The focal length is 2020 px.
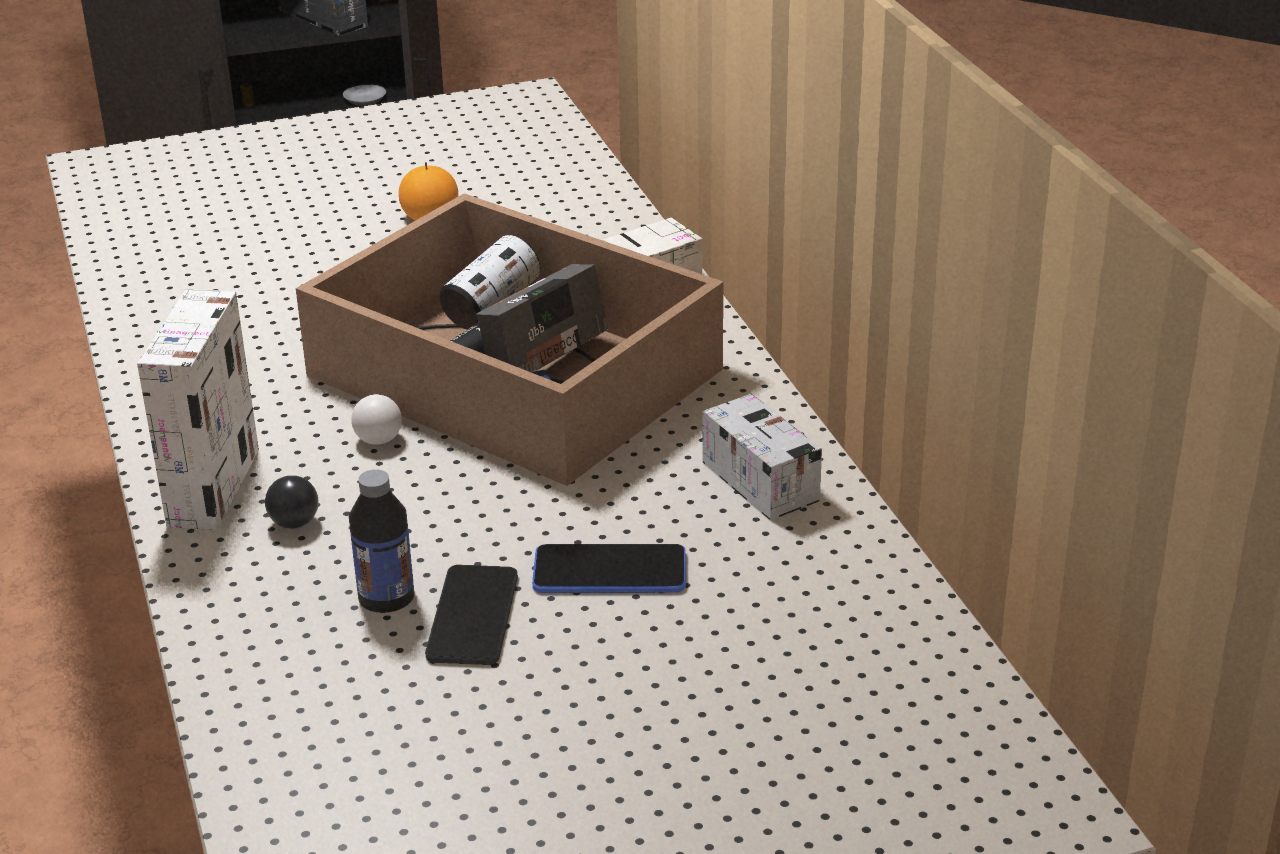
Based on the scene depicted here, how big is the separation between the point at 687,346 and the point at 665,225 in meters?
0.299

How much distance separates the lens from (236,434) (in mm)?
2206

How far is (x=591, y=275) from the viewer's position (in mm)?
2421

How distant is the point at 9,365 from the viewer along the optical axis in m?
3.748

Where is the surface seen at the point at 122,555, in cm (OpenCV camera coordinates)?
(-83.3, 20.7, 324.7)

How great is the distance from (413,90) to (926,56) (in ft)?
6.126

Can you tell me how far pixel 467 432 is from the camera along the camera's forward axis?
2284 millimetres

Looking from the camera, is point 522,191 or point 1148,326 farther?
point 522,191

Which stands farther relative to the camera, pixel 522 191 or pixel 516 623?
pixel 522 191

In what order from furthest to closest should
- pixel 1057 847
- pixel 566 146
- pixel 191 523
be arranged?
pixel 566 146
pixel 191 523
pixel 1057 847

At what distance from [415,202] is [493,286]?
1.097 feet

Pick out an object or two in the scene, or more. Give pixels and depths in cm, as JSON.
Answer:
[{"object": "phone", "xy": [472, 615], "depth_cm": 201.9}]

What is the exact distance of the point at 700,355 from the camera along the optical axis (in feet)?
7.761

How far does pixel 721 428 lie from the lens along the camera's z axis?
7.185 ft

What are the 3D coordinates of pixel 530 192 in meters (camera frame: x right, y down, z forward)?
(-0.153, -0.328, 2.823)

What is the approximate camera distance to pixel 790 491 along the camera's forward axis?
2.154 m

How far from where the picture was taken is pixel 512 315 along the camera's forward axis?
2316 millimetres

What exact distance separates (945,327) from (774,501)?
10.90 inches
